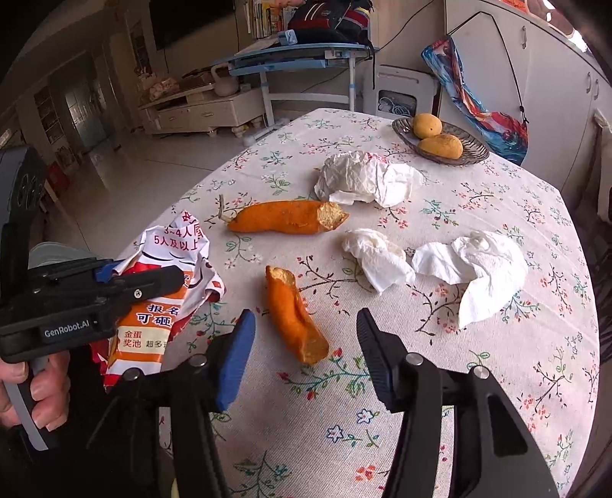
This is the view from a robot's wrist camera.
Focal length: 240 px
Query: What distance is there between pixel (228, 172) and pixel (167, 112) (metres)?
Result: 2.086
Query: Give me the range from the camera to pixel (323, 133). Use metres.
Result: 0.316
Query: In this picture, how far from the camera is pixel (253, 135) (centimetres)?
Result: 133.2
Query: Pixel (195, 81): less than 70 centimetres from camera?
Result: no
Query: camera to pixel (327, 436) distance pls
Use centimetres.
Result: 9.7
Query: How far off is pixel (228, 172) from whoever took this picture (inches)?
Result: 10.4
